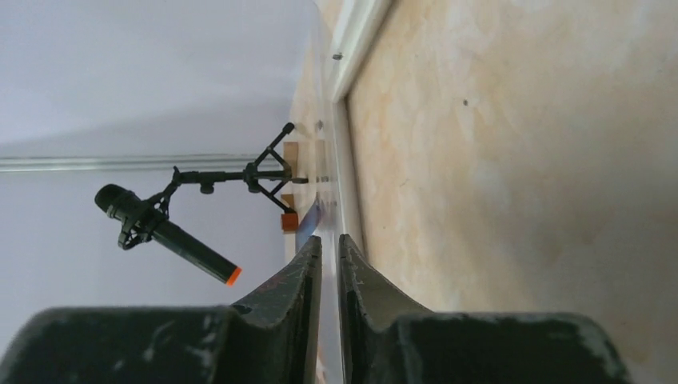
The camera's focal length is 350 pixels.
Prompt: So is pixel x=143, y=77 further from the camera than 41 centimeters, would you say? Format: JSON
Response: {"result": true}

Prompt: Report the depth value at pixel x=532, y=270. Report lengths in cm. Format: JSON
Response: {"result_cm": 11.0}

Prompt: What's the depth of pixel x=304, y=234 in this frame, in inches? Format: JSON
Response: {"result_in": 21.8}

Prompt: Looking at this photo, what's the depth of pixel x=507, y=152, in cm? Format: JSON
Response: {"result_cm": 12.0}

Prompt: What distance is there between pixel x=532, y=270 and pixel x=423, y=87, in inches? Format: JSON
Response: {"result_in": 4.1}

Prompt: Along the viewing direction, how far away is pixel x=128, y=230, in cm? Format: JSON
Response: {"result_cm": 49.9}

